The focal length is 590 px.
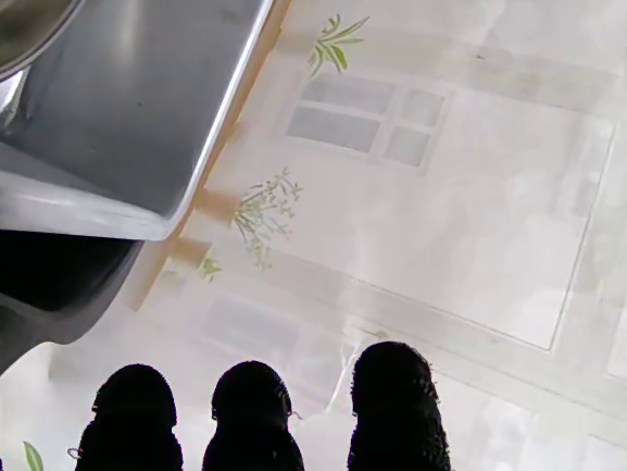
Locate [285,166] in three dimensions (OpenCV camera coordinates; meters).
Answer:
(-0.031, -0.071, 0.610)

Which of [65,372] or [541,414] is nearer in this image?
[541,414]

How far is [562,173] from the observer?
22.06 inches

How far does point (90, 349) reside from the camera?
0.58 metres

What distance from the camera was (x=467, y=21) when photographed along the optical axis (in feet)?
2.02

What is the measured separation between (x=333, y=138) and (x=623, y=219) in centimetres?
26.7

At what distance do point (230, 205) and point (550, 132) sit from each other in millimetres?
314

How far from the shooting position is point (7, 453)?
1.772 feet

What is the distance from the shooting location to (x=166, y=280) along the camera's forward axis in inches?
23.59

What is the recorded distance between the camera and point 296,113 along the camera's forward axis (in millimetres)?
626

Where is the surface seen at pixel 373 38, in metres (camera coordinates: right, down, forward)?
(0.062, -0.211, 0.633)

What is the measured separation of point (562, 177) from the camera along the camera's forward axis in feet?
1.84

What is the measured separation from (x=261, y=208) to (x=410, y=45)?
23.0cm

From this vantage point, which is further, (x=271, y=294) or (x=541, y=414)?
(x=271, y=294)

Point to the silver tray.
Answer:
(86,73)

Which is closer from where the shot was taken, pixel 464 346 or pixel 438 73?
pixel 464 346

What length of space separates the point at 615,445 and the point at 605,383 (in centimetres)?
4.6

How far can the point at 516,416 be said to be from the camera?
0.51 meters
